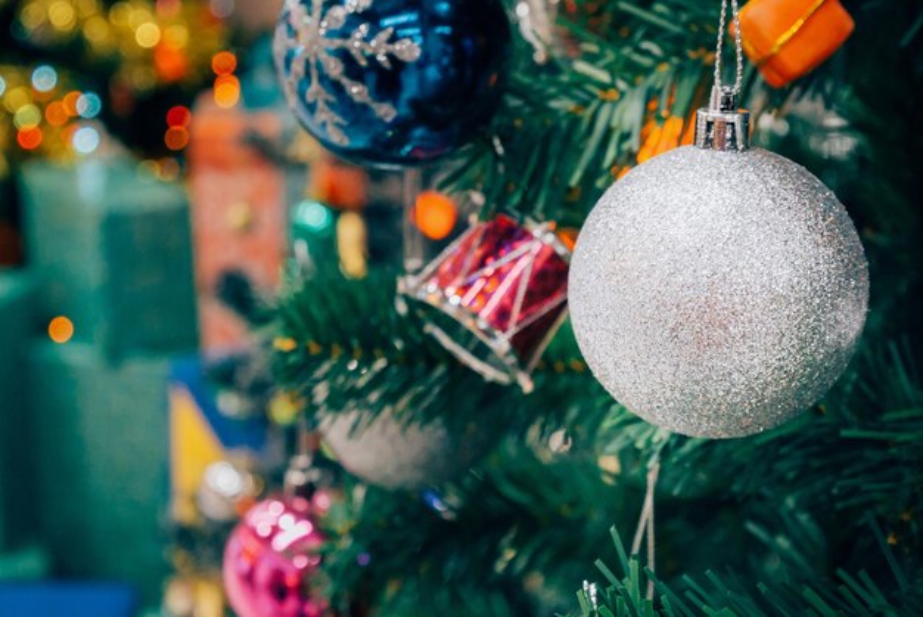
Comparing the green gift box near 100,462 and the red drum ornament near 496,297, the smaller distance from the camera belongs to the red drum ornament.
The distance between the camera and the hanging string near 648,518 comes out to 43 cm.
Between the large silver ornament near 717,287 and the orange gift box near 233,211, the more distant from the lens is the orange gift box.
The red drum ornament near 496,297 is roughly 4 cm across.
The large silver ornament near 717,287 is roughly 6 cm across.
